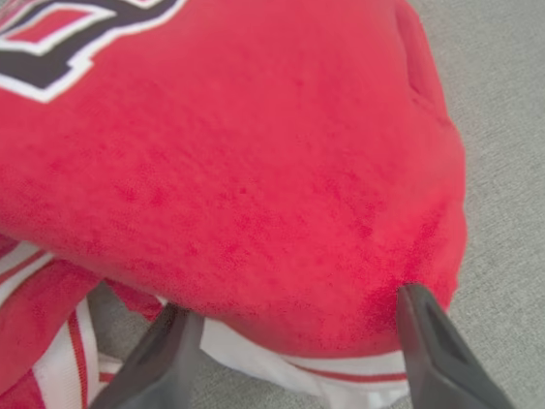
Query: Is point x=84, y=335 nearer to the point the photo was taken from than point x=496, y=149?
Result: Yes
Query: Okay, point x=505, y=45 versus point x=121, y=324: which one's closer to the camera?
Result: Point x=121, y=324
Query: Compute the norm of the vector from point x=84, y=335 to point x=537, y=112. Use metres.
Result: About 0.229 m
Query: Of point x=516, y=369 and point x=537, y=112, which has the smaller depth?
Result: Point x=516, y=369
Query: If I'm looking through this camera, how far away is point x=227, y=392? Use metres.
Result: About 0.166 m
Query: Point x=496, y=149 to point x=227, y=392, how far? Use metres.
Result: About 0.163 m
